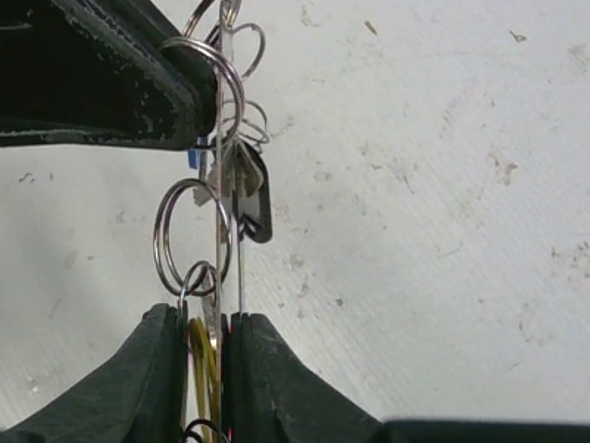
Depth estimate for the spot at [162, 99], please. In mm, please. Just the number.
119
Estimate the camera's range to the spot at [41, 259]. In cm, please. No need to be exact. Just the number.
35
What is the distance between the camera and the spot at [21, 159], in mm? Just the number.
375
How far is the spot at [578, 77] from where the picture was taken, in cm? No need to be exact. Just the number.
42
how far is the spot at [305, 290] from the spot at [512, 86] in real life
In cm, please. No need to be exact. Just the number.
18
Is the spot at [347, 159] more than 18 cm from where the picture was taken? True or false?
True.
